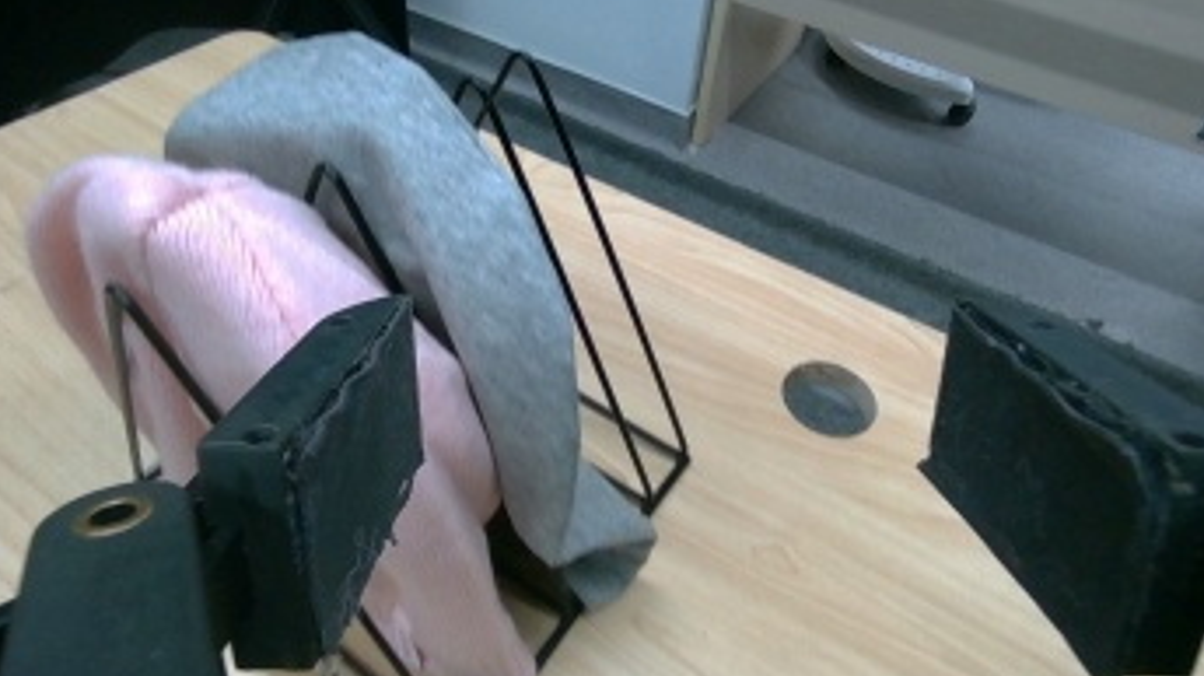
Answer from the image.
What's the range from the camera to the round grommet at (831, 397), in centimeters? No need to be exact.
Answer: 40
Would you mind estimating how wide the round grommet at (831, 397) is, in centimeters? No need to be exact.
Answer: 5
